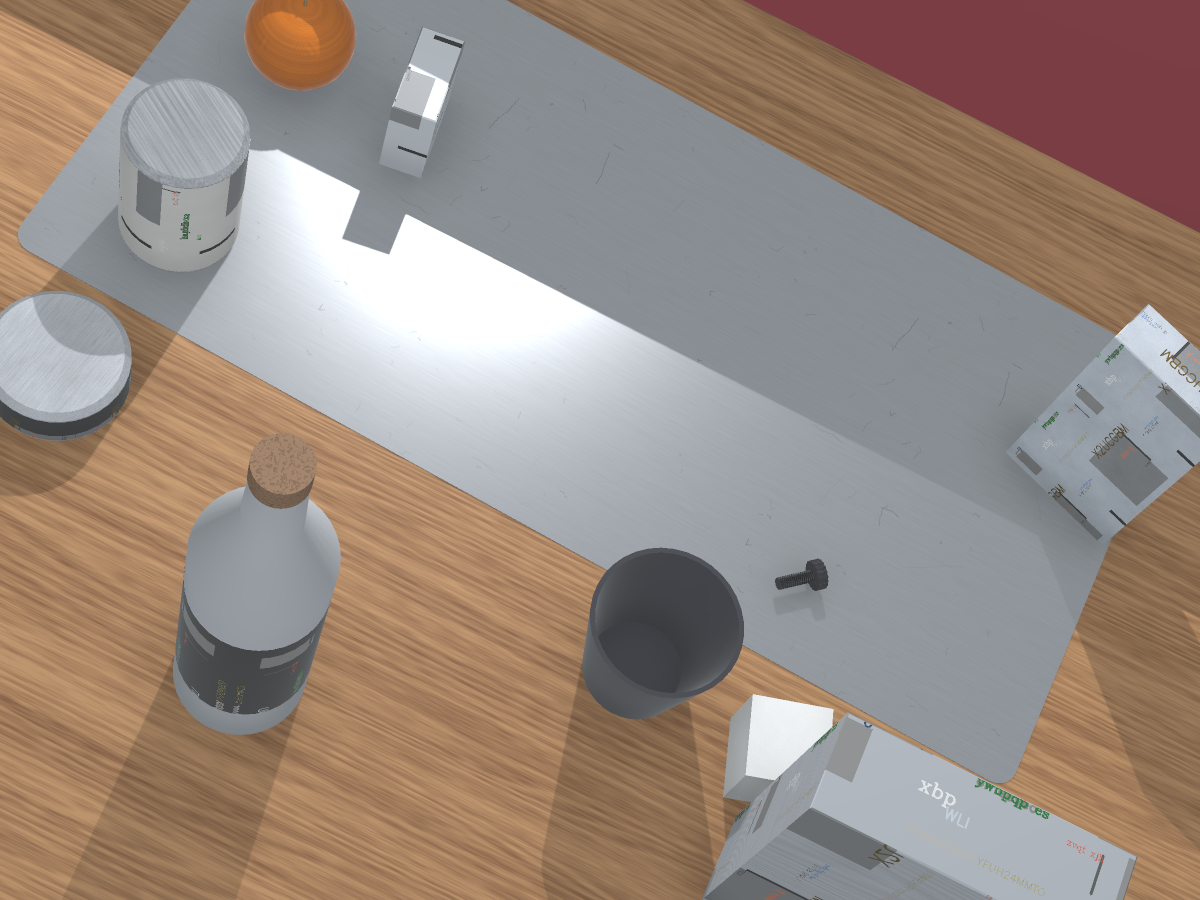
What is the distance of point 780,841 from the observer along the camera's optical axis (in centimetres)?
111.5

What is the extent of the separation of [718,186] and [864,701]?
1.188 feet

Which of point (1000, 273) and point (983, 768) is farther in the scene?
point (1000, 273)

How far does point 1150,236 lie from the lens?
4.943ft

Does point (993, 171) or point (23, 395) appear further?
point (993, 171)

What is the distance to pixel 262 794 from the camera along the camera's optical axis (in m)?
1.217

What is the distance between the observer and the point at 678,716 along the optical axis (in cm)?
128.9

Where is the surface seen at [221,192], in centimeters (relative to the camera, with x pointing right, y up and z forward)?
(-22.0, 15.0, 126.1)

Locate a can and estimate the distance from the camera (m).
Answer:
(182, 174), 1.239 m

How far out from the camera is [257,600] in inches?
41.30

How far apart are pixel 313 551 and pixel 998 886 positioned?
1.224 feet

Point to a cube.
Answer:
[769, 742]

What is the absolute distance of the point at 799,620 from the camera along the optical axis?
133.1 cm

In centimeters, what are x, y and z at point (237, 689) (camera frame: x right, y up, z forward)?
(-19.3, -12.7, 115.2)

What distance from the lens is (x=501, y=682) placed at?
127.4 centimetres

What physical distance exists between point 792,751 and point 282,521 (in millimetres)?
381

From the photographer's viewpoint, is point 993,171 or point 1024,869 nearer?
point 1024,869

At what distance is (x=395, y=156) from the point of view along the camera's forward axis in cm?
138.4

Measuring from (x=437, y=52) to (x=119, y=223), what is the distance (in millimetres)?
224
